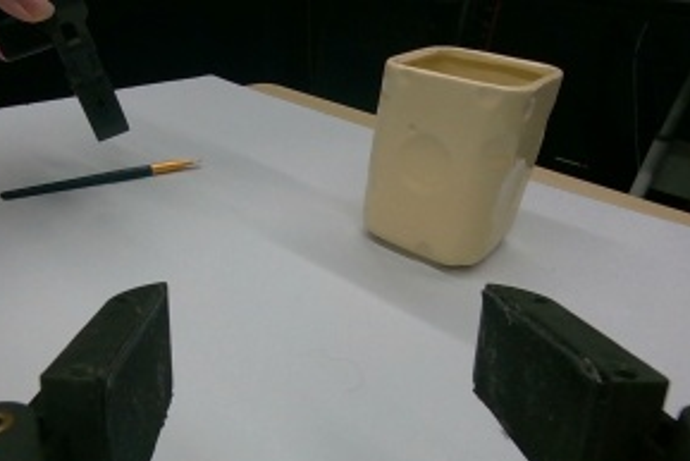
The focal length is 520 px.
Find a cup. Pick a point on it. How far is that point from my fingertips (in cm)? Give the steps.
Where the fingertips would meet: at (321, 316), depth ≈ 11.2 cm
Cup: at (466, 99), depth ≈ 25.8 cm
Ahead = object depth - fingertip depth = 25.8 - 11.2 = 14.6 cm
Right of the fingertips ≈ 8.4 cm
Down from the fingertips ≈ -9.9 cm
Straight-line distance = √(ahead² + right² + down²) = √(14.6² + 8.4² + (-9.9)²) = 19.5 cm
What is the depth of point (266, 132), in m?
0.508
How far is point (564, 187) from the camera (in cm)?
48.5
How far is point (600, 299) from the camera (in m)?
0.299
